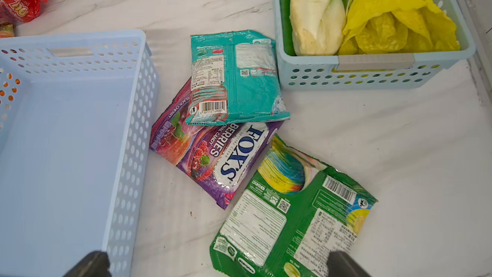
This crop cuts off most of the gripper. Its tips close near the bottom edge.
Identify whether the basket at (x=26, y=190) is left or right of the gripper in the image. Reply in plain English. Answer: To bring the tool in line with the basket at (x=26, y=190), nudge it left.
how far ahead of the gripper tips is the green candy bag at (x=298, y=215) along its axis
No need to be exact. Reply in plain English. Answer: Only counting the approach direction, the green candy bag at (x=298, y=215) is forward of the fingertip plane by 151 millimeters.
Please estimate the fingertips' distance from the teal bag at (x=235, y=94). No need to be exact. Reply in plain English. Answer: Right now, the teal bag at (x=235, y=94) is 254 millimeters from the gripper tips.
By how much, and which way, is the green candy bag at (x=298, y=215) off to the side of the gripper? No need to be exact. Reply in plain English. Answer: I need to move sideways to line up with the green candy bag at (x=298, y=215), and the move is 92 millimeters right.
Tell me the along-axis distance from the gripper's tips to the basket at (x=26, y=190). No need to be exact. Reply in plain English. Answer: The fingertips would come level with the basket at (x=26, y=190) after a forward move of 211 millimeters.
